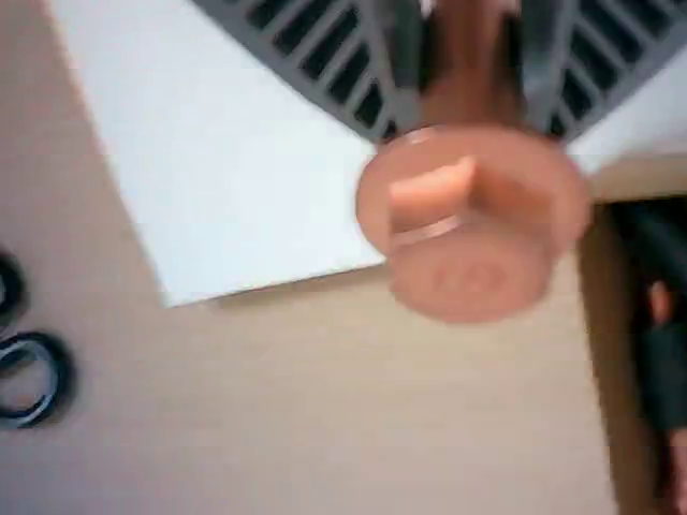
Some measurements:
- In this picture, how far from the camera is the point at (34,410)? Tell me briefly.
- The distance between the lens and the point at (34,410) is 22.2 cm.
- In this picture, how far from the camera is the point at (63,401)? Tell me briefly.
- The distance between the lens and the point at (63,401) is 23.0 cm.
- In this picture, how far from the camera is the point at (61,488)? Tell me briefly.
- The distance between the lens and the point at (61,488) is 22.3 cm.
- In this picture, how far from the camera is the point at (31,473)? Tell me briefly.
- The distance between the lens and the point at (31,473) is 22.1 cm.
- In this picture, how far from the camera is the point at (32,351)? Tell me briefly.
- The distance between the lens and the point at (32,351) is 22.9 cm.
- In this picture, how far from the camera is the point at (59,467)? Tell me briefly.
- The distance between the lens and the point at (59,467) is 22.5 cm.
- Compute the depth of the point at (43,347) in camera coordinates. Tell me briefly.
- The distance from the camera to the point at (43,347) is 22.9 cm.
